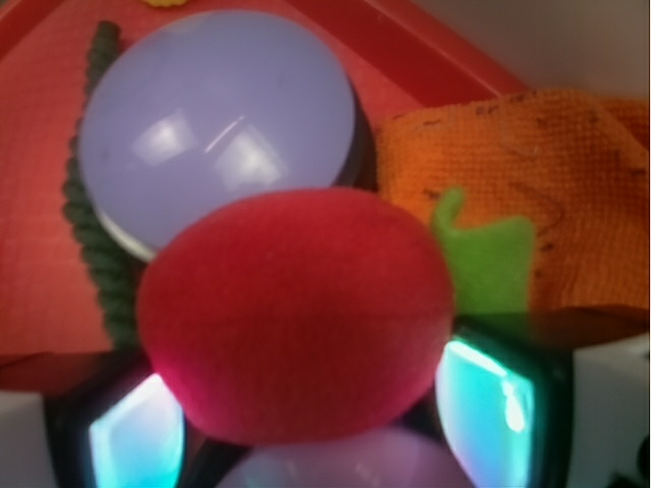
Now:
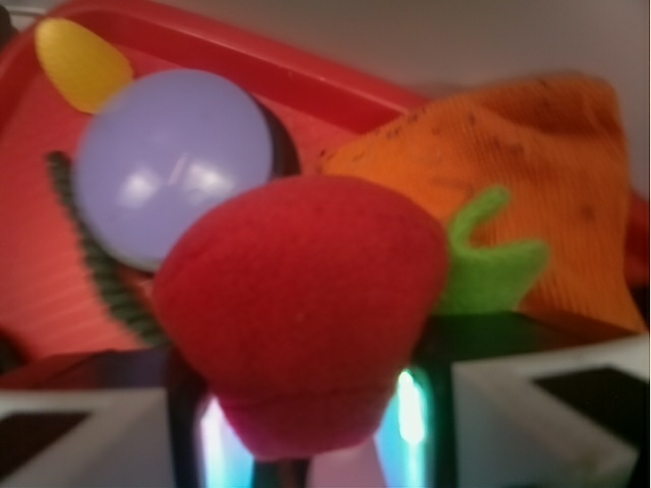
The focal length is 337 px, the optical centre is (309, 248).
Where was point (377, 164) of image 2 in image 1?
[454, 138]
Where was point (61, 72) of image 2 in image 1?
out of view
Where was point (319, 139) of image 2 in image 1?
[388, 103]
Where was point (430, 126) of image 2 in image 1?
[536, 114]
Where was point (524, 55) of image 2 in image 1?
out of view
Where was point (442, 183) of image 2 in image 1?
[527, 191]
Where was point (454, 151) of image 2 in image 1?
[555, 155]
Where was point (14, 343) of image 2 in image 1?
out of view
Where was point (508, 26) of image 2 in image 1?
out of view
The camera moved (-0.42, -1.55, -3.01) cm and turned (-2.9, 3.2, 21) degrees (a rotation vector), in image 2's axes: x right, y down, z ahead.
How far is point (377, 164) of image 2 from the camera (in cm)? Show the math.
Same point in image 1: (454, 138)
Lens distortion: small
With the camera's turn undone = (454, 138) rotated by (2.9, -3.2, -21) degrees = (384, 80)
Shift in y = 80 - 164 = -84 px
Pixels from centre = 80 - 248 = -168 px
Depth = (focal length · move down - pixels from centre · move ahead) / shift = (337 · (-1.55) - (-168) · (-3.01)) / (-84) = (-522.35 - 505.68) / (-84) = -1028.03 / (-84) = 12.2 cm
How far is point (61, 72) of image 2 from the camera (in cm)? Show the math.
Same point in image 1: out of view, so can't triangulate
Estimated depth ≈ 12.8 cm
